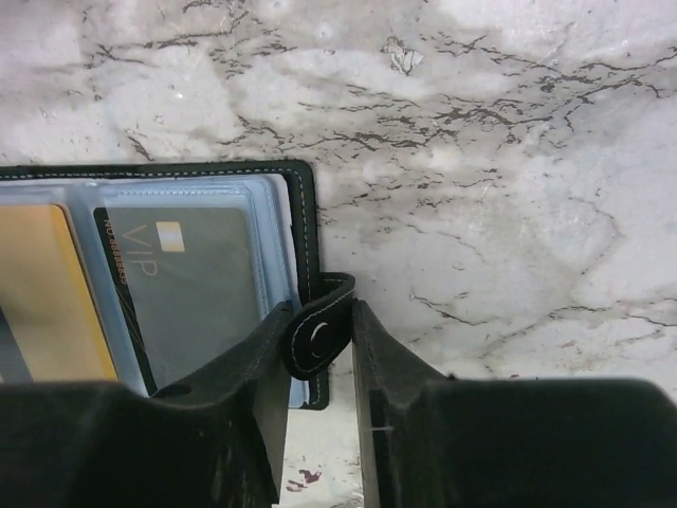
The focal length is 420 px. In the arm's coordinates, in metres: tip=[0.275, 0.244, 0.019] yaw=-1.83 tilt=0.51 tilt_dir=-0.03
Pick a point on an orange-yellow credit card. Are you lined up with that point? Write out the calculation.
Orange-yellow credit card: pixel (53, 341)
Spot straight below the gripper: (325, 311)
Error right in the picture: about -0.107 m
Error up in the picture: about -0.015 m
Picture right, in the arm's axes = (cos(yaw), sin(yaw)) = (cos(-1.83), sin(-1.83)) = (-0.256, -0.967)
Picture up, in the arm's axes = (-sin(yaw), cos(yaw)) = (0.967, -0.256)
Move = error right * picture right + error up * picture up = -0.107 * (-0.256, -0.967) + (-0.015) * (0.967, -0.256) = (0.013, 0.107) m
Target = tip + move = (0.275, 0.244) + (0.013, 0.107) = (0.288, 0.351) m
Distance to move = sqrt(0.013^2 + 0.107^2) = 0.108 m
Lined up (within 0.02 m)? 0.108 >= 0.02, so no
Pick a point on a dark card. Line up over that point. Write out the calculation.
Dark card: pixel (180, 261)
Spot straight below the gripper: (325, 311)
Error right in the picture: about -0.049 m
Error up in the picture: about 0.020 m
Picture right, in the arm's axes = (cos(yaw), sin(yaw)) = (cos(-1.83), sin(-1.83)) = (-0.256, -0.967)
Picture up, in the arm's axes = (-sin(yaw), cos(yaw)) = (0.967, -0.256)
Move = error right * picture right + error up * picture up = -0.049 * (-0.256, -0.967) + 0.020 * (0.967, -0.256) = (0.032, 0.042) m
Target = tip + move = (0.275, 0.244) + (0.032, 0.042) = (0.307, 0.286) m
Distance to move = sqrt(0.032^2 + 0.042^2) = 0.053 m
Lined up already (within 0.02 m)? 0.053 >= 0.02, so no
